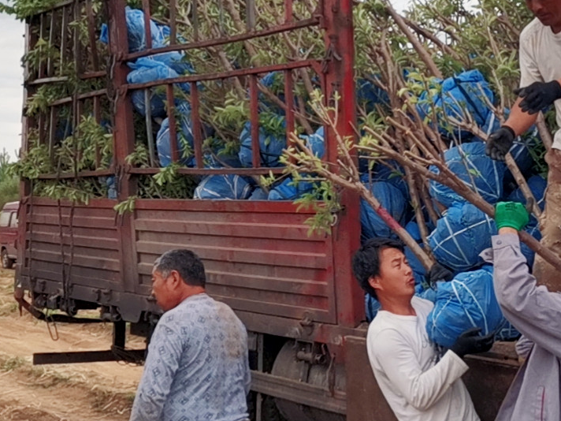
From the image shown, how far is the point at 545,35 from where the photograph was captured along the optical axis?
401 cm

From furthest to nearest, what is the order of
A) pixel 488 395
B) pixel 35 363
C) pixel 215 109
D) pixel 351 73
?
pixel 35 363 → pixel 215 109 → pixel 351 73 → pixel 488 395

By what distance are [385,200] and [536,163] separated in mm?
726

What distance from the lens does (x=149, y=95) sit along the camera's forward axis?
623 centimetres

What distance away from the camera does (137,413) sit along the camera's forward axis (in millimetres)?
4206

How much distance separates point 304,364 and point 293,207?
759mm

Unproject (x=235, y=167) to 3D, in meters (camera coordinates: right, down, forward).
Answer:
(-0.22, -0.22, 5.62)

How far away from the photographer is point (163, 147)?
20.0 feet

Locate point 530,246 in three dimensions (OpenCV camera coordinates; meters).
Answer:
(0.83, 0.12, 3.55)

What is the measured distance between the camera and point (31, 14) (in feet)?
25.2

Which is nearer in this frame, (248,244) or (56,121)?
(248,244)

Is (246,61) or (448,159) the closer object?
(448,159)

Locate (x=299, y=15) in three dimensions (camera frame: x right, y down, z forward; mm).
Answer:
(106, -1026, 5777)

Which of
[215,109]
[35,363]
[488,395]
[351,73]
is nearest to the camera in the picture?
[488,395]

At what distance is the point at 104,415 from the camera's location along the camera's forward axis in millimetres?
8434

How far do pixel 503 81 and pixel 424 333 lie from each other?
53.1 inches

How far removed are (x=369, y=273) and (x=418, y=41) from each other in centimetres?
183

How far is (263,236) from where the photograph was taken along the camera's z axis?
5150 mm

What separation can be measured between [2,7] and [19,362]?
4.18 metres

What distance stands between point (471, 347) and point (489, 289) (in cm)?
22

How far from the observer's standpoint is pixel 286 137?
17.1 ft

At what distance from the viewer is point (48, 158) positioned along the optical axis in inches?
299

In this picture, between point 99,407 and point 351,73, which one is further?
point 99,407
